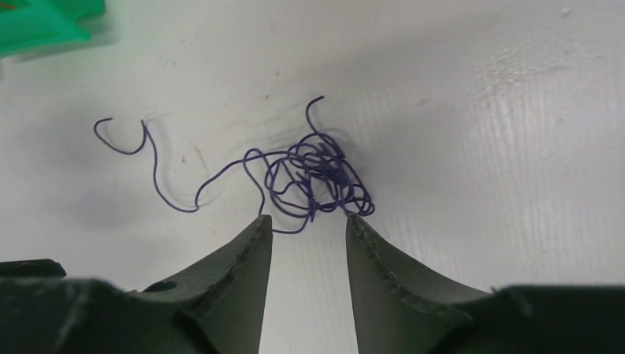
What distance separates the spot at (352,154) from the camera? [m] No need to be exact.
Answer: 0.21m.
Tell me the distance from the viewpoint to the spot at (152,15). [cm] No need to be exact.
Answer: 24cm.
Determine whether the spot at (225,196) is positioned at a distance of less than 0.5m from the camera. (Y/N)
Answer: Y.
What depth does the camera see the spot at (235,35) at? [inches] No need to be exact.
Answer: 9in.
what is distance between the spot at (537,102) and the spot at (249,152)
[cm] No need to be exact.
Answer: 17cm.
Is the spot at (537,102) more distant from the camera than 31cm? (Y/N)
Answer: N.
